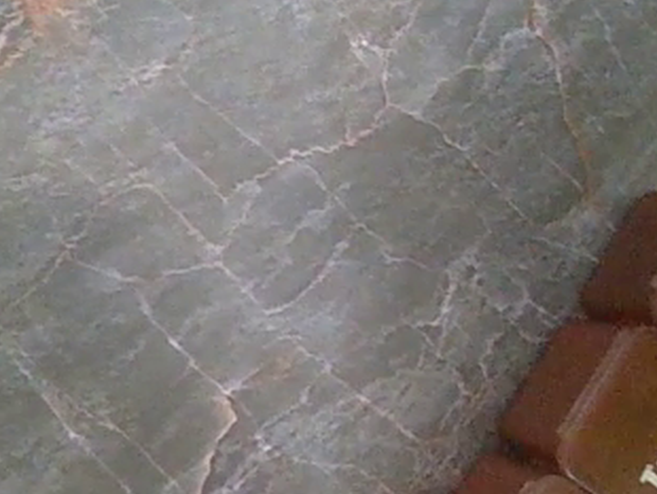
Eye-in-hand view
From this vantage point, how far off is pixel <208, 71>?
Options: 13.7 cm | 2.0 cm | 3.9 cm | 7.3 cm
13.7 cm
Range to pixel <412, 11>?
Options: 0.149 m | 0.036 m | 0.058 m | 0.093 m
0.149 m
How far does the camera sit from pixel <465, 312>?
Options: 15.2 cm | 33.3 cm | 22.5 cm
15.2 cm
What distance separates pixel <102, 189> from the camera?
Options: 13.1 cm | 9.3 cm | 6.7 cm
13.1 cm
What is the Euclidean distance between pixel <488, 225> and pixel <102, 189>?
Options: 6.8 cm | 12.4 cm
6.8 cm
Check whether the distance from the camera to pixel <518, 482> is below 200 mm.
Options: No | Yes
Yes
